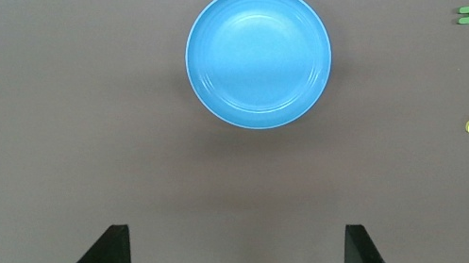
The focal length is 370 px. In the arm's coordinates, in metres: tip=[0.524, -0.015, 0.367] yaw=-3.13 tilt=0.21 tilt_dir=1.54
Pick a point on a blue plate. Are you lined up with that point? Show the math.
Blue plate: pixel (257, 55)
Spot straight below the gripper: (255, 62)
Gap right in the image ≈ 0.002 m
Gap up in the image ≈ 0.010 m
Image right, in the arm's axes = (cos(yaw), sin(yaw)) = (cos(-3.13), sin(-3.13)) = (-1.000, -0.012)
Image up, in the arm's axes = (-sin(yaw), cos(yaw)) = (0.012, -1.000)
Move = gap right * image right + gap up * image up = 0.002 * (-1.000, -0.012) + 0.010 * (0.012, -1.000) = (-0.002, -0.010) m
New position = tip + move = (0.524, -0.015) + (-0.002, -0.010) = (0.522, -0.025) m
Length of the move = sqrt((-0.002)^2 + (-0.010)^2) = 0.010 m
Lined up (within 0.02 m)? 0.010 < 0.02, so yes
